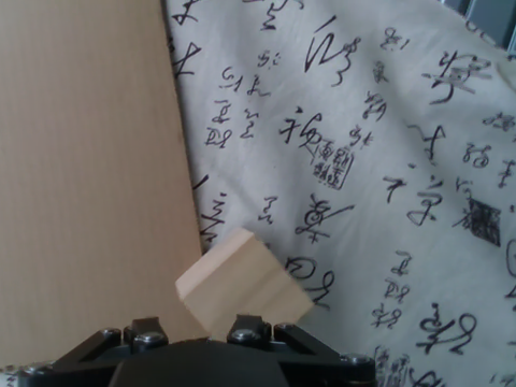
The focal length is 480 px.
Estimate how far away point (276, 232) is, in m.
0.353
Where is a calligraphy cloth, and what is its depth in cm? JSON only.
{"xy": [375, 161], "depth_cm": 35.3}
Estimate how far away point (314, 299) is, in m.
0.354
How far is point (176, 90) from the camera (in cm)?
35.9
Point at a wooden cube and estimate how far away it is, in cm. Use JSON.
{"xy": [244, 282], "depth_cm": 29.5}
